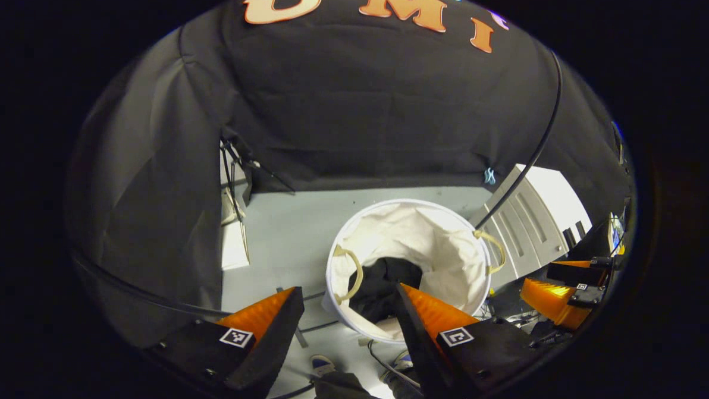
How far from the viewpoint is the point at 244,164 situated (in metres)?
0.827

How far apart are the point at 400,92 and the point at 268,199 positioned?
36.51 inches

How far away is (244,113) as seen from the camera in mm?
663

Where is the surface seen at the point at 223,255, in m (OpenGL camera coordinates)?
(-0.626, -0.299, -0.719)

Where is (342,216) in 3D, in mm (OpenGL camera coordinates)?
(-64, -102, -989)

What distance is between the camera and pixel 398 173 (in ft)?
3.526

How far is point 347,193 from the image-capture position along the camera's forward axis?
43.58 inches

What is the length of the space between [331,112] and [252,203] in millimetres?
707

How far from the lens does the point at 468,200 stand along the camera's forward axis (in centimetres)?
112.8

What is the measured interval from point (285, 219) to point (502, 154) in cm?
141.9

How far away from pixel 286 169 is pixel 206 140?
47.2 centimetres

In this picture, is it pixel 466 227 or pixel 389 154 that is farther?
pixel 389 154

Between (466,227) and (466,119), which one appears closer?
(466,227)

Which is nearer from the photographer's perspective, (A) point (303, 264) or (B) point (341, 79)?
(B) point (341, 79)

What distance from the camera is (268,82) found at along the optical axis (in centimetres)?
57.1

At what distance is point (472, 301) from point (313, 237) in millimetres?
747

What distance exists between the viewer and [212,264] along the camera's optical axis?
2.029 feet

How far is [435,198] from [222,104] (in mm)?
1282

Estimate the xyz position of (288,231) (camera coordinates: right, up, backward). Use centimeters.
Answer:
(-33.0, -18.0, -89.3)

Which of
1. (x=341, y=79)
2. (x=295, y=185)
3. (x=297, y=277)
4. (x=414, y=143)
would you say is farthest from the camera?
(x=295, y=185)

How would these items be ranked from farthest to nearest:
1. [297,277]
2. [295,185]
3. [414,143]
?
1. [295,185]
2. [414,143]
3. [297,277]

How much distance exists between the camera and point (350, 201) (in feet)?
3.506

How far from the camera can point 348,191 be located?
1.117 m
